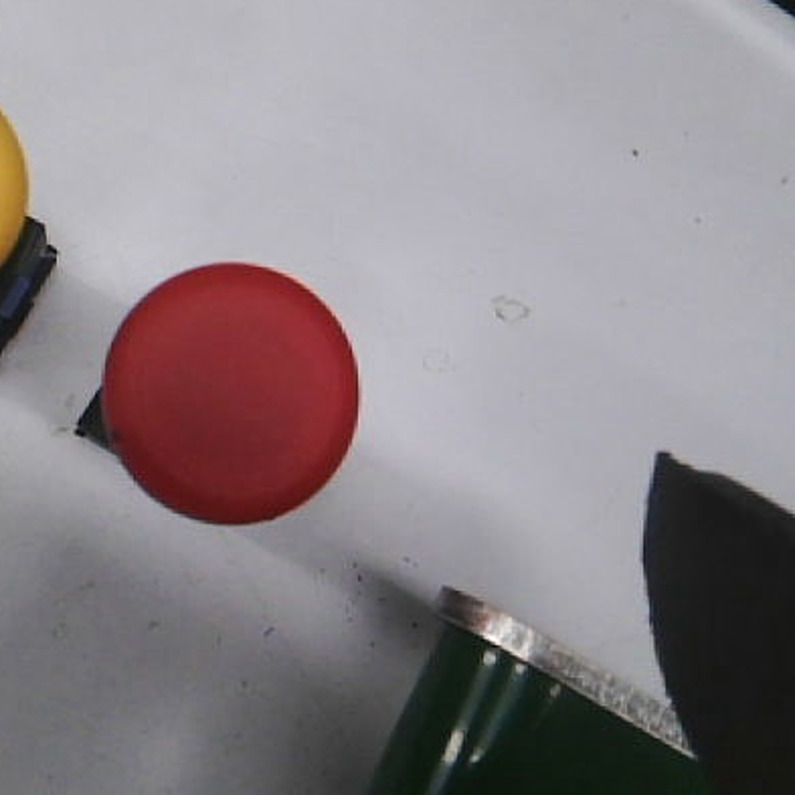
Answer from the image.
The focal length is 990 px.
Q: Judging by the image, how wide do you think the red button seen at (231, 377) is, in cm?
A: 3.8 cm
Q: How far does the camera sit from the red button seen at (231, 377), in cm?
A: 14.5 cm
